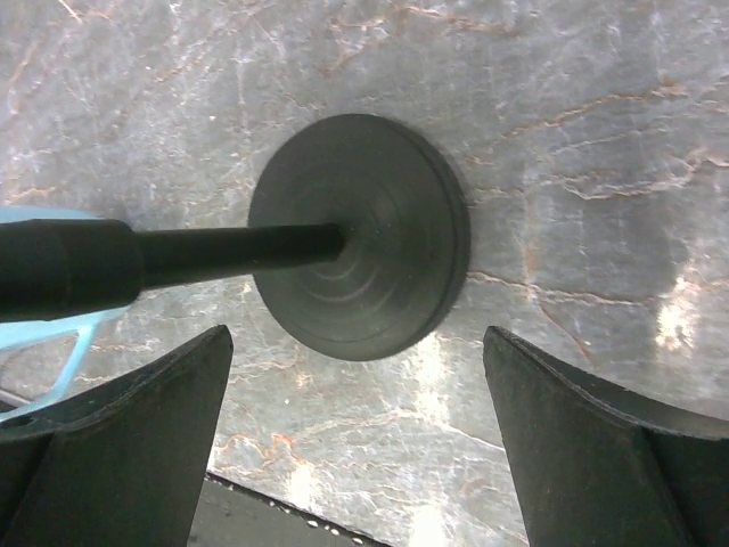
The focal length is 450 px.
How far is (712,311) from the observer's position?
0.493 feet

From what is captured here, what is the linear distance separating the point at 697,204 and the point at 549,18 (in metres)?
0.08

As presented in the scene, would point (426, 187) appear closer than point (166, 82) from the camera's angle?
Yes

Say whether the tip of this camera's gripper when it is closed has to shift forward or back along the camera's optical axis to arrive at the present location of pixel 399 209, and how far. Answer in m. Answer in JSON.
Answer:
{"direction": "forward", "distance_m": 0.037}

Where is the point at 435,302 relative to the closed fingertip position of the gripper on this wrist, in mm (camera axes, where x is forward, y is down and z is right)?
(38, -9, 33)

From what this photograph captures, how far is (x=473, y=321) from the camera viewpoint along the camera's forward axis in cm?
19.0

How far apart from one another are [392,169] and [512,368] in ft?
0.33

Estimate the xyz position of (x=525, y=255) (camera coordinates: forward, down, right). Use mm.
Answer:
(177, -7, 65)

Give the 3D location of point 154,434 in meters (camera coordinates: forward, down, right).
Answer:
(0.094, 0.034, -0.044)

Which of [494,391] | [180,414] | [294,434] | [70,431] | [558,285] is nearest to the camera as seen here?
[70,431]

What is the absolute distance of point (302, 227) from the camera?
0.18m

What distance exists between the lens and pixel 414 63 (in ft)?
0.62

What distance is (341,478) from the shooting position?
0.23 meters

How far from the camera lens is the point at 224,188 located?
249mm

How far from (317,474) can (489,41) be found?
0.23 m

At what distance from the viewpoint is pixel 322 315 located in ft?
0.69

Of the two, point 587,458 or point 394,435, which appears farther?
point 394,435

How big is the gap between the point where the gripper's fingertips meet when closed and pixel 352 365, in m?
0.08

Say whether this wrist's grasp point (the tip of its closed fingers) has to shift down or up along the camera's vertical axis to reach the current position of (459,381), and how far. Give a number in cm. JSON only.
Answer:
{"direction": "down", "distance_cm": 2.6}

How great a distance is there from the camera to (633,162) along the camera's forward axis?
0.511 ft

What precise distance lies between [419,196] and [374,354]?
7.5cm

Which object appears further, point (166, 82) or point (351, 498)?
point (166, 82)

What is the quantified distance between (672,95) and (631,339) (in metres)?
0.09

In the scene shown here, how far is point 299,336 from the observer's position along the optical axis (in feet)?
0.73

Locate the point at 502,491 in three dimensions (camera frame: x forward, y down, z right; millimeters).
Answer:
(193, 95, 61)

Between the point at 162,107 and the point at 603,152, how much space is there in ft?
0.79

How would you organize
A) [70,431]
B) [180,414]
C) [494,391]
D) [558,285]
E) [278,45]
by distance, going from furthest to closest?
[278,45] > [558,285] > [494,391] > [180,414] > [70,431]
